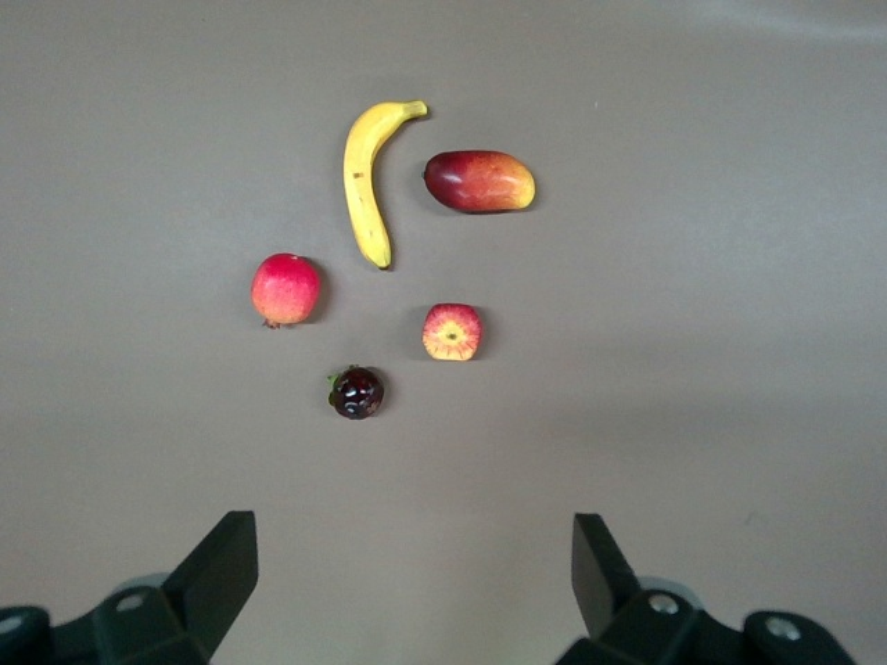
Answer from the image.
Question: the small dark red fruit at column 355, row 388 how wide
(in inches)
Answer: 2.4 inches

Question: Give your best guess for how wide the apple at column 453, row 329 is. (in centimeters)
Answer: 6.3 centimeters

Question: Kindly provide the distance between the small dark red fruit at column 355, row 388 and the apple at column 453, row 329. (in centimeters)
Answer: 13.2 centimeters

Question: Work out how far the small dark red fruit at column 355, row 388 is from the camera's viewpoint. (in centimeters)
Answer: 60.8 centimeters

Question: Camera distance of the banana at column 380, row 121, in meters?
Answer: 0.589 meters

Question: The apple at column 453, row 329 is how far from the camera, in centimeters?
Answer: 58.2 centimeters

